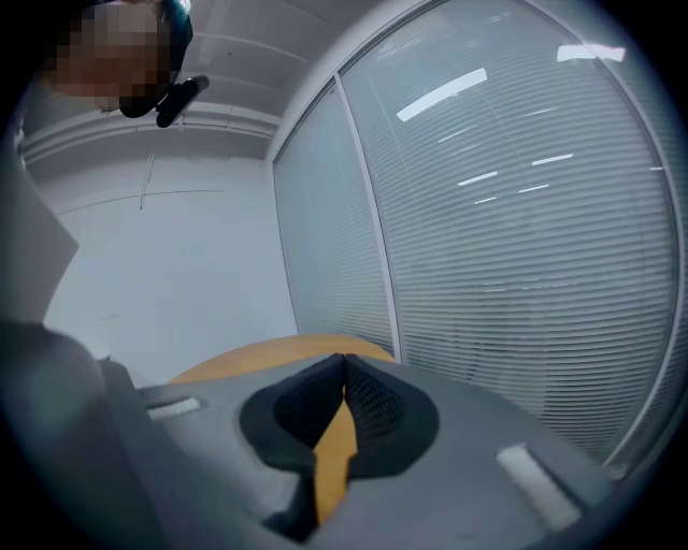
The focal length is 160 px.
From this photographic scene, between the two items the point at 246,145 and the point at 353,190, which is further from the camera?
the point at 246,145

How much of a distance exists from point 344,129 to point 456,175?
699 mm

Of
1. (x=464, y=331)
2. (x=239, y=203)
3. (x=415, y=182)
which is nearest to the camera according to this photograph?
(x=464, y=331)

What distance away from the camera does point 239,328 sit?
1295 mm

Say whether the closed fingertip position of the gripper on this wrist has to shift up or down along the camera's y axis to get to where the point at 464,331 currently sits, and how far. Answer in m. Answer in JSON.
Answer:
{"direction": "down", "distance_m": 0.143}

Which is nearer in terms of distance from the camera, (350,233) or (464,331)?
(464,331)

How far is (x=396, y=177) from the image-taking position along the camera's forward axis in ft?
1.92

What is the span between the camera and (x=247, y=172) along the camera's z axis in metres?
1.56

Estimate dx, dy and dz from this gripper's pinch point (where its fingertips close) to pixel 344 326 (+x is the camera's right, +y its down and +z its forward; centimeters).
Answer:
(-0.2, 26.0, 84.6)

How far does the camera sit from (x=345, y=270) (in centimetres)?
88.3

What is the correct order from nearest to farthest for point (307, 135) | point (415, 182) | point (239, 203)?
1. point (415, 182)
2. point (307, 135)
3. point (239, 203)

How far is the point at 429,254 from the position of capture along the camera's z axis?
539 mm

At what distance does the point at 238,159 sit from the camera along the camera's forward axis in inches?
59.29

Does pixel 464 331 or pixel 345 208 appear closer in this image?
pixel 464 331

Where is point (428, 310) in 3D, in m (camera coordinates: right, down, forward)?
(0.308, 0.138, 0.563)

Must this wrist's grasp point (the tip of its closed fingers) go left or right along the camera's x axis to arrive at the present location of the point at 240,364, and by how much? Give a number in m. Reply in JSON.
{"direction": "left", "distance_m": 0.493}

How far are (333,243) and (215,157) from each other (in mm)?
1920

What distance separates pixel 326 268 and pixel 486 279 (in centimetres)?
82.5

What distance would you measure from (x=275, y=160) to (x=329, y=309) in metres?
1.68

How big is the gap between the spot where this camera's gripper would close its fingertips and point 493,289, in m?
0.54

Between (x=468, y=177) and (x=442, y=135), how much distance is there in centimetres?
19.0

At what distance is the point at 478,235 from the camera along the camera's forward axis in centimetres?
41.1

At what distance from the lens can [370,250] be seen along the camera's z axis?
740 mm

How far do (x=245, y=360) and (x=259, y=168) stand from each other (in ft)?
6.79

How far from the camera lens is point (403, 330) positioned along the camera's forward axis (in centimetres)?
64.7

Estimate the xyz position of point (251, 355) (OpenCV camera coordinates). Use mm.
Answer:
(-504, 429, 738)

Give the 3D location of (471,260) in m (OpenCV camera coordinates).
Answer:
(0.396, -0.043, 0.439)
